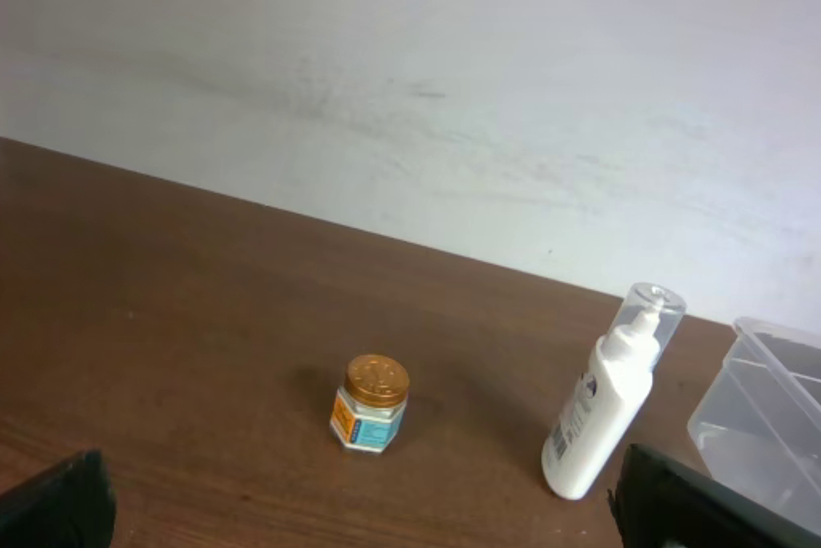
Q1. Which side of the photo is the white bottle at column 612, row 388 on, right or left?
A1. Right

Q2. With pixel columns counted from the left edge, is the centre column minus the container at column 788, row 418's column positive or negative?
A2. Negative

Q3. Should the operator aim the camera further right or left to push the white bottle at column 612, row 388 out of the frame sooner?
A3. Left

